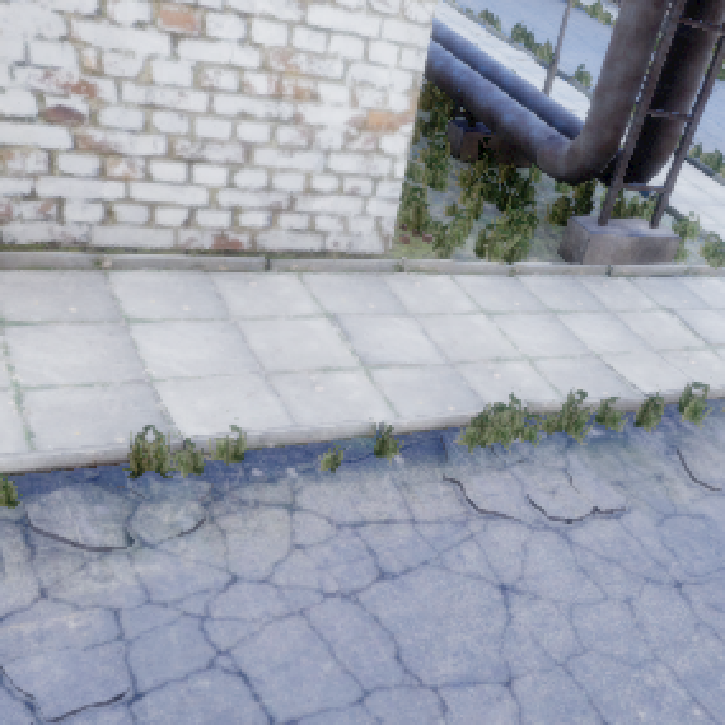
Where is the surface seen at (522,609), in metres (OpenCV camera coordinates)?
(1.21, 1.88, 5.87)

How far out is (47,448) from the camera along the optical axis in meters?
6.68

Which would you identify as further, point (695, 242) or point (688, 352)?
point (695, 242)

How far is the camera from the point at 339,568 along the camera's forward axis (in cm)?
599

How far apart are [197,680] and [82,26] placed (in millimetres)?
6109

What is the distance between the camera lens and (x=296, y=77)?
30.8 ft

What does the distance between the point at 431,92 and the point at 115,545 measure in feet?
42.4

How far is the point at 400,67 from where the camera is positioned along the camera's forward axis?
9.70 m

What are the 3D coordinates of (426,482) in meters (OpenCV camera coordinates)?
(0.57, 1.06, 7.03)

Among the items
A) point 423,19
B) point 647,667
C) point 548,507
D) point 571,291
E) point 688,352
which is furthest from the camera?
point 571,291

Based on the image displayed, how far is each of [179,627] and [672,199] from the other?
13591 mm

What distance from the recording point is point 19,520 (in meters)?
6.00

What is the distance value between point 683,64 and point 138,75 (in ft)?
22.9

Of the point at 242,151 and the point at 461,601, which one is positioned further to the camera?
the point at 242,151

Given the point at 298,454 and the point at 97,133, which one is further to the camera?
the point at 97,133

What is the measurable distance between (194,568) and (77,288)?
3910 mm

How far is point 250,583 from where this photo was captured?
5.76 meters

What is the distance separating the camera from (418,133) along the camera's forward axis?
583 inches

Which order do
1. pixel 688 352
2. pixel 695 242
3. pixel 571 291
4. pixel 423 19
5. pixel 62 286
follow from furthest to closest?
pixel 695 242
pixel 571 291
pixel 688 352
pixel 423 19
pixel 62 286

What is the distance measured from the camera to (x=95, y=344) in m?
8.00

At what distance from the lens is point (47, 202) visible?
919 cm

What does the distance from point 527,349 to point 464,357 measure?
907mm

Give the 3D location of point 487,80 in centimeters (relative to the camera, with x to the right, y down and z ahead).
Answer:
(221, -458, 1441)
